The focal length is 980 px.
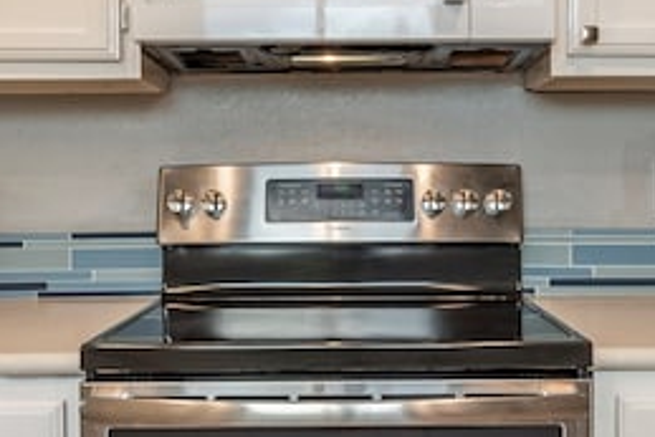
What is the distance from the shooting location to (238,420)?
140 cm

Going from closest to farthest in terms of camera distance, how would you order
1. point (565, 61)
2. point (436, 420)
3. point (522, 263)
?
point (436, 420) → point (565, 61) → point (522, 263)

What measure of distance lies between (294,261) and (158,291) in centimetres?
31

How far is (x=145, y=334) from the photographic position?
1.52 metres

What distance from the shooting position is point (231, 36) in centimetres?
164

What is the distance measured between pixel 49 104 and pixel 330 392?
97cm

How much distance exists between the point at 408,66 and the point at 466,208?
310 mm

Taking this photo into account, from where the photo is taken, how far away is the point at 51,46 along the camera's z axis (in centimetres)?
171

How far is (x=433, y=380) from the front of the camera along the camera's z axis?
4.61ft

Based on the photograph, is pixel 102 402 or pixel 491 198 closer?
pixel 102 402

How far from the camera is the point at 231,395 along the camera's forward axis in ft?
4.61

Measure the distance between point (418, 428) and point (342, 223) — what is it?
0.60 m

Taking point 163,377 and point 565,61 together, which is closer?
point 163,377

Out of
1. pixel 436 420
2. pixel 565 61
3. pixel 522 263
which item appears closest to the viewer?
pixel 436 420

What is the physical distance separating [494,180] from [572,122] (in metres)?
0.23

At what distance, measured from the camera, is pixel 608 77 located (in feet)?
5.68

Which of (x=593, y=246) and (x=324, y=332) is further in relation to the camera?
(x=593, y=246)

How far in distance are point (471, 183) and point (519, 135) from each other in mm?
174

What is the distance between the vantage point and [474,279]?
1.93 m

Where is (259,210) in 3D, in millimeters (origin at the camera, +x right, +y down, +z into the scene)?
(-134, -16, 1930)

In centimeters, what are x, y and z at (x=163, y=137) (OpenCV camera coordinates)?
(-34, -17, 202)

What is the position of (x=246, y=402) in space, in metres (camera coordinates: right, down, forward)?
(-0.11, 0.26, 1.40)

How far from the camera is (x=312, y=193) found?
1.93 meters
